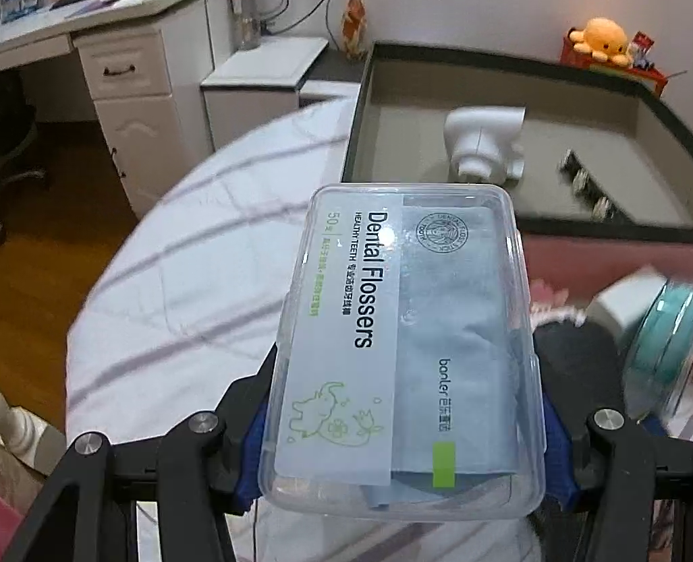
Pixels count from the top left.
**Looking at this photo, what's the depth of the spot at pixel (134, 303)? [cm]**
21.4cm

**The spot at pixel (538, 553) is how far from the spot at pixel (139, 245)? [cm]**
27.2cm

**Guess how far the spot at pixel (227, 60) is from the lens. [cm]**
114.4cm

